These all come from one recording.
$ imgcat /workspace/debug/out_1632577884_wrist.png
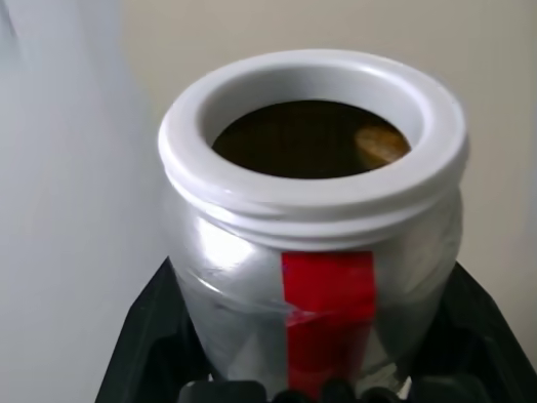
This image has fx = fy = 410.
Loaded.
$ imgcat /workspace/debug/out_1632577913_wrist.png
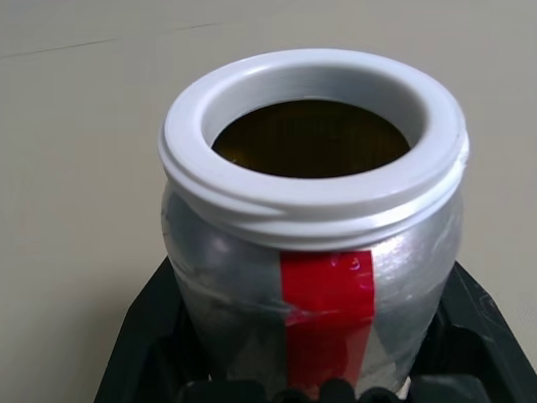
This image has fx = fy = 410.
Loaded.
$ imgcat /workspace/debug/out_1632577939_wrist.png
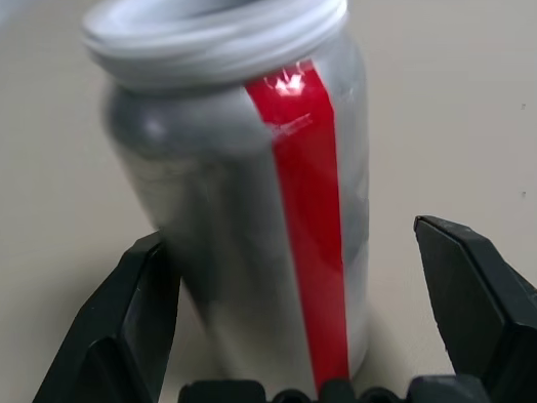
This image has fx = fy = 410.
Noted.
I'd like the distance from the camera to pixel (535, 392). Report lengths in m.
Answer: Depth: 0.072 metres.
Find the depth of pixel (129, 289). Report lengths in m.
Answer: That's 0.087 metres.
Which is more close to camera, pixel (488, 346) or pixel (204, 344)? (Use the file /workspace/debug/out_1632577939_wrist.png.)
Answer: Should be pixel (488, 346).
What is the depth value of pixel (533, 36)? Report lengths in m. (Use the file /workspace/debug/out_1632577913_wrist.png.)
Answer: I'd say 0.294 metres.
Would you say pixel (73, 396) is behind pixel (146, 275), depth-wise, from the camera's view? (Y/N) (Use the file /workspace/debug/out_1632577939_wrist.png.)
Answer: N
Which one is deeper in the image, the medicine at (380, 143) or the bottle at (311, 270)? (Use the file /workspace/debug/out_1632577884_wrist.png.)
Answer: The medicine is more distant.
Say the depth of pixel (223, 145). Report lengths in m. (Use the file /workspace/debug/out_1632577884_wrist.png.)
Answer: Somewhere near 0.087 metres.
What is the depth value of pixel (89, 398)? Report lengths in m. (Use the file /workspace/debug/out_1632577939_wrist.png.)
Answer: About 0.070 metres from the camera.
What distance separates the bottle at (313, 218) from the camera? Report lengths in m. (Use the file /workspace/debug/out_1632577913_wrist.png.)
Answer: That's 0.062 metres.
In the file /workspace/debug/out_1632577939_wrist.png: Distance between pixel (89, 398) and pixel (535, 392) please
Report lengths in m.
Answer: roughly 0.082 metres
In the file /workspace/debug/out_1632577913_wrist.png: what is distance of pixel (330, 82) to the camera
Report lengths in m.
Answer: 0.091 metres from the camera.
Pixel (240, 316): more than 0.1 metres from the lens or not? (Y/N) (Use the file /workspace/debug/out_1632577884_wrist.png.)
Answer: N
